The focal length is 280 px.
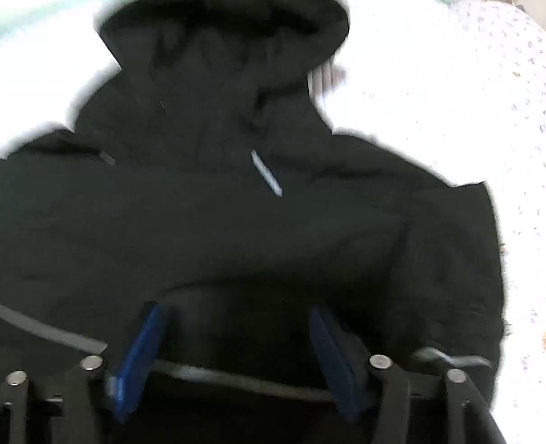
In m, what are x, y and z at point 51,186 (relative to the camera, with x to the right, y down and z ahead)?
(-0.147, -0.027, 0.143)

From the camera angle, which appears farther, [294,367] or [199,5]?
[199,5]

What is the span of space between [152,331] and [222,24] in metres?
0.27

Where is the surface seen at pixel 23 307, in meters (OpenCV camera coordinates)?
(-0.138, 0.047, 0.103)

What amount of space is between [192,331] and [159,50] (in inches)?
8.63

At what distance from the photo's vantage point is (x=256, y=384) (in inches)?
4.07

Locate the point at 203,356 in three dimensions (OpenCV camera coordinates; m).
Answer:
(-0.029, 0.058, 0.108)

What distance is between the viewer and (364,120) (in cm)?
21.4

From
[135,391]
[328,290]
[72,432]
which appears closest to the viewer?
[72,432]

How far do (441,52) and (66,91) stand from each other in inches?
20.24

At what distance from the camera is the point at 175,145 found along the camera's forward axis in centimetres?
16.4

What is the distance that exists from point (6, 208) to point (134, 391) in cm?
17.7

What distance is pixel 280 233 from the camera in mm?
139

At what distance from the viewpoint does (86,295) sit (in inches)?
4.56

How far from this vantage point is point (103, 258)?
12.7 centimetres

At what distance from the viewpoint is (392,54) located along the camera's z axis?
0.945ft

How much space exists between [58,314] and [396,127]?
0.898ft

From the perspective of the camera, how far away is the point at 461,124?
22.6 cm

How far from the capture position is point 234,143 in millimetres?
165

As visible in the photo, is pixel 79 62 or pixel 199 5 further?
pixel 79 62

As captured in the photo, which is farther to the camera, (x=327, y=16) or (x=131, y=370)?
(x=327, y=16)

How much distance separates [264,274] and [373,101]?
0.20m

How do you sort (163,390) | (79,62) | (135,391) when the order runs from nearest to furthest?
(135,391), (163,390), (79,62)
